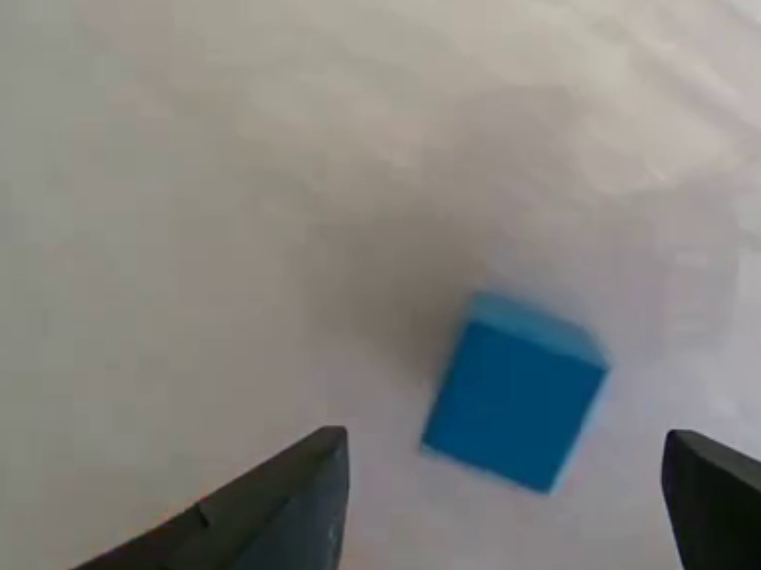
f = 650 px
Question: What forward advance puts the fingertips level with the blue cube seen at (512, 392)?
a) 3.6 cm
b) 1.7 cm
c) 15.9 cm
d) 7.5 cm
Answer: a) 3.6 cm

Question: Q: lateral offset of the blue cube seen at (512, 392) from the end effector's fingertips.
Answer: Right by 0.4 cm.

